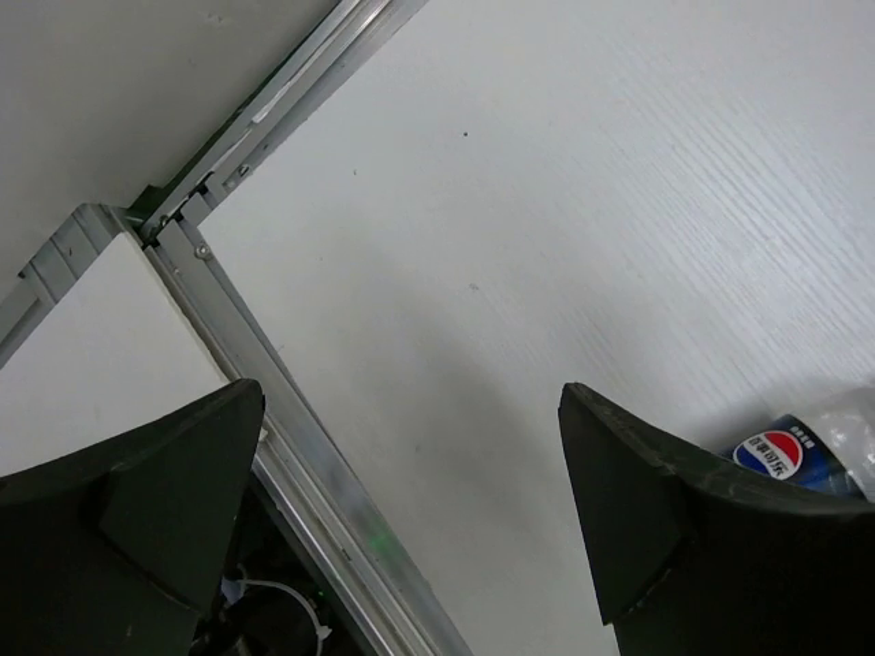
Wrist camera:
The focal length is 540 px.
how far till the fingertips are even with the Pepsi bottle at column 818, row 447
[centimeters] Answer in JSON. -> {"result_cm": 2.5}
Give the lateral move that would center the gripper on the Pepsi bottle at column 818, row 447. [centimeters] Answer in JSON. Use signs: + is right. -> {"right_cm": 17.1}
